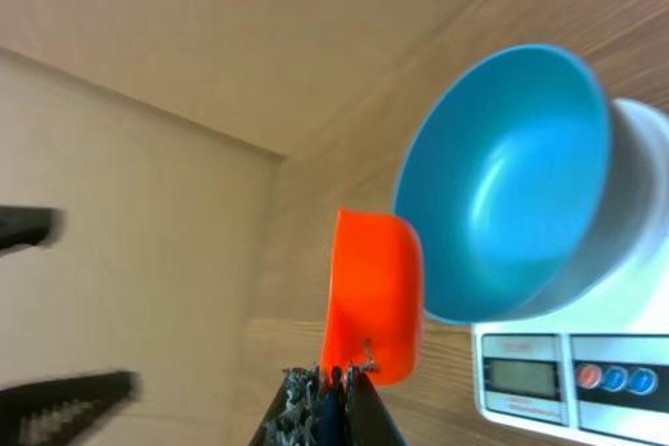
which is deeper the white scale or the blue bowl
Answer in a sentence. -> Measured from the camera, the farther of the white scale and the blue bowl is the blue bowl.
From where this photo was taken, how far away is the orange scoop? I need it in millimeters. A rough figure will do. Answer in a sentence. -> The depth at the orange scoop is 126 mm.
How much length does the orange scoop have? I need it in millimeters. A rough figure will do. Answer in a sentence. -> The physical length of the orange scoop comes to roughly 42 mm.
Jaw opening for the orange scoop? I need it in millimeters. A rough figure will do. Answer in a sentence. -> The orange scoop measures 27 mm across.
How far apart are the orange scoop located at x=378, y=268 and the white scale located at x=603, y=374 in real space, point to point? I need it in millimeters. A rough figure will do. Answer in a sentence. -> The real-world distance between the orange scoop located at x=378, y=268 and the white scale located at x=603, y=374 is approximately 196 mm.
